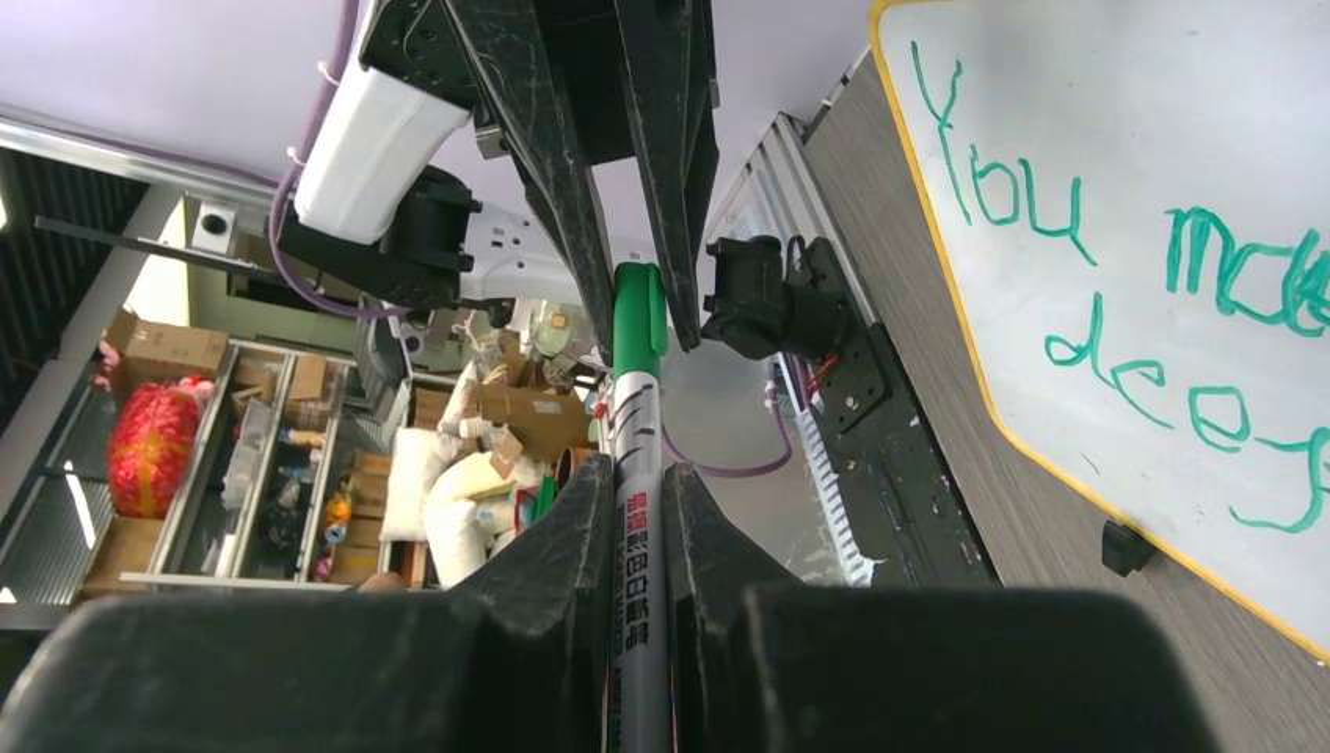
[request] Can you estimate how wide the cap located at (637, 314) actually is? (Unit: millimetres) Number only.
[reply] 13
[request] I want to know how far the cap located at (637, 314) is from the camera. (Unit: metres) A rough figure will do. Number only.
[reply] 0.17
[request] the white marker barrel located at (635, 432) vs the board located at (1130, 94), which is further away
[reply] board
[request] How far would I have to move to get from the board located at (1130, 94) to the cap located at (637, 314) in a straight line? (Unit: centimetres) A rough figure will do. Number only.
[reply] 17
